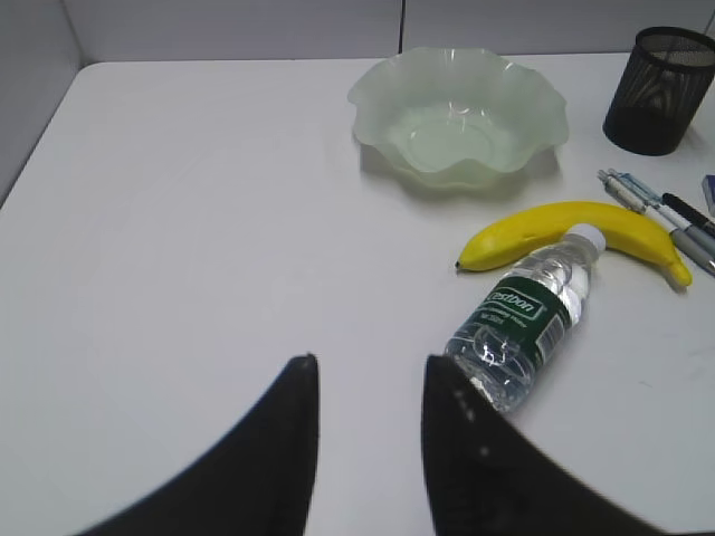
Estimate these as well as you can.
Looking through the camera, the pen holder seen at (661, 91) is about 53.3cm away.
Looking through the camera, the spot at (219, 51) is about 69.0cm away.
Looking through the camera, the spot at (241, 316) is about 43.0cm away.
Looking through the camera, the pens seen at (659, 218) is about 50.7cm away.
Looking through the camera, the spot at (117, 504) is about 33.4cm away.
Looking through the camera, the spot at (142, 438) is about 36.2cm away.
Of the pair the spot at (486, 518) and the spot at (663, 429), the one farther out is the spot at (663, 429).
